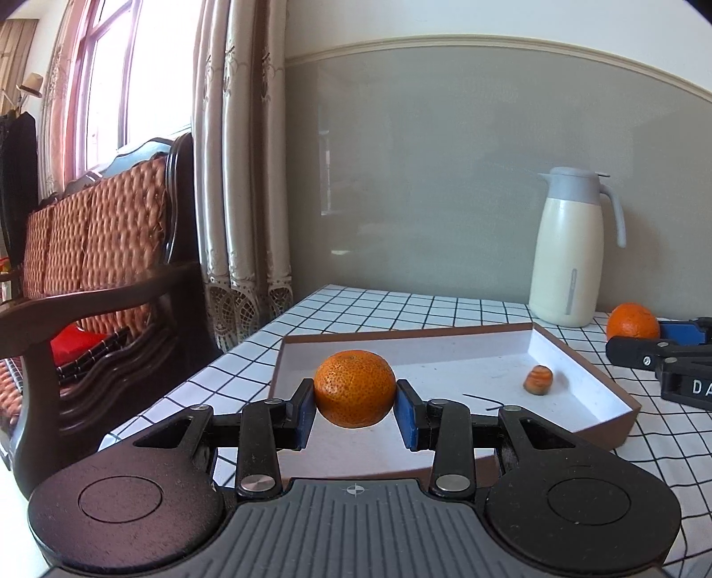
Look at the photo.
Operator: I'd like to know which is nearer the camera: the mandarin at (354, 384) or the smaller fruit at (629, 319). Tell me briefly.
Robot: The mandarin, by the look of it.
Operator: Would the mandarin at (354, 384) go between two walls 4.8 cm apart? Reply YES or NO.
Robot: YES
Operator: Please determine how far apart the mandarin at (354, 384) and the smaller fruit at (629, 319) are. Tell me briefly.
Robot: 18.1 cm
